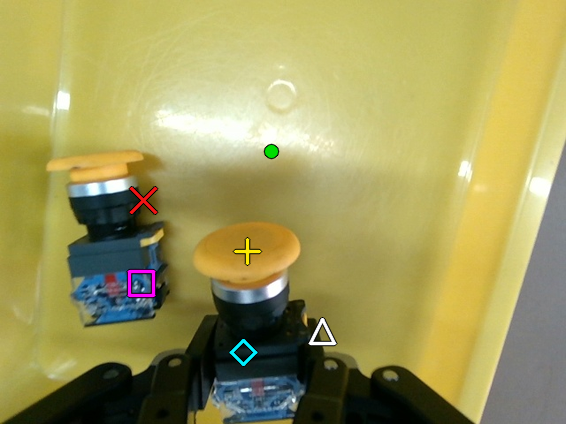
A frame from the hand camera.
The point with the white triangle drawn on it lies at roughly 0.196 m from the camera.
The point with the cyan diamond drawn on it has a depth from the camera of 0.127 m.
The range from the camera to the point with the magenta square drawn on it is 0.159 m.
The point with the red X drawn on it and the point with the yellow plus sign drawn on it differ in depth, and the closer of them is the point with the yellow plus sign drawn on it.
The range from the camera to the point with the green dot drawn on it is 0.178 m.
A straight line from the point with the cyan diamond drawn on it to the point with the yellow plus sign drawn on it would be 0.038 m long.
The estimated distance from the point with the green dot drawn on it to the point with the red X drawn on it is 0.071 m.
